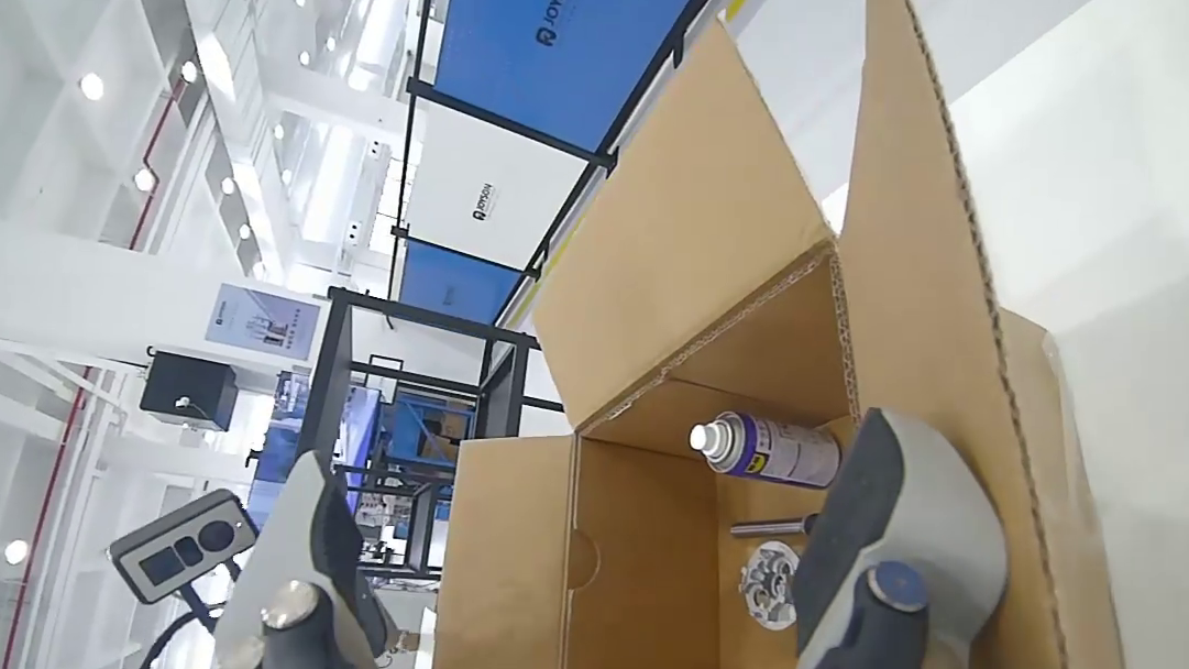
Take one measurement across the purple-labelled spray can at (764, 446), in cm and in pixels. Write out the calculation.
Physical span ≈ 4.2 cm
Edge pixels: (759, 480), (769, 418)
Apparent span = sqrt((769 - 759)^2 + (480 - 418)^2) = 63 px
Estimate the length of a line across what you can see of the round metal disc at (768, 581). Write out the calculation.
Physical span ≈ 5.7 cm
Edge pixels: (766, 628), (771, 540)
Apparent span = sqrt((771 - 766)^2 + (628 - 540)^2) = 88 px
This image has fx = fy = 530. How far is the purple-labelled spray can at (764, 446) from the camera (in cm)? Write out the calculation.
Distance from the camera = focal length * physical span / apparent span = 530 * 4.2 / 63 = 35.3 cm
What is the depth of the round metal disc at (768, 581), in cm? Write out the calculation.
Distance from the camera = focal length * physical span / apparent span = 530 * 5.7 / 88 = 34.3 cm
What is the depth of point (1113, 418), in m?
0.246
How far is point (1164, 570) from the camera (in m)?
0.218
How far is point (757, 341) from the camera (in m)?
0.299
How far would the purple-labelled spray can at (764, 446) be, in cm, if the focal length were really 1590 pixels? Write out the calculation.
Distance from the camera = focal length * physical span / apparent span = 1590 * 4.2 / 63 = 106.0 cm
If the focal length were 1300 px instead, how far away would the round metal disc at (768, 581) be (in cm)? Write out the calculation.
Distance from the camera = focal length * physical span / apparent span = 1300 * 5.7 / 88 = 84.2 cm
